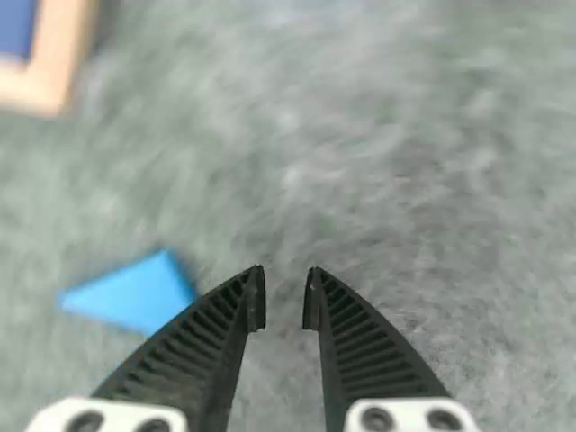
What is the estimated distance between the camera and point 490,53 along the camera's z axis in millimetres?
126

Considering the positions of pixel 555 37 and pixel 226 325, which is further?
pixel 555 37

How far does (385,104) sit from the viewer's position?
125mm

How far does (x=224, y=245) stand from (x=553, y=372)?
0.437 feet

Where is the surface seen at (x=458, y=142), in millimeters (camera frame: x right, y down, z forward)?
(55, -22, 130)

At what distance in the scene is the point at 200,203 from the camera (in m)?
0.12

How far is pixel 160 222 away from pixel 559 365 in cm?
15.4

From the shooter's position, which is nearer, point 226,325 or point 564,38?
point 226,325

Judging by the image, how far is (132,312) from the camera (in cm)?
12.2

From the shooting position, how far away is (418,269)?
137 mm

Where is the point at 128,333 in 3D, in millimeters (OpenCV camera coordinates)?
(-48, 38, 127)

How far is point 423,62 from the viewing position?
12.4 centimetres

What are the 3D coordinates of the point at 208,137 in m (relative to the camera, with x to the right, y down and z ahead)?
(-0.022, -0.022, 0.120)

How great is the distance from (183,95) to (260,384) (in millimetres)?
95

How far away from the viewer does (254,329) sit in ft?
0.37

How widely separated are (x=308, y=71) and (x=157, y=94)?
4.4cm

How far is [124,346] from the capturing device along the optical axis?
128mm

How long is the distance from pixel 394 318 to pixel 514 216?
0.05 meters

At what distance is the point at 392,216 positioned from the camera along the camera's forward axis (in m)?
0.13

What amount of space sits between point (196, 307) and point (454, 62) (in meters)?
0.10

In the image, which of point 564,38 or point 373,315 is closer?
point 373,315
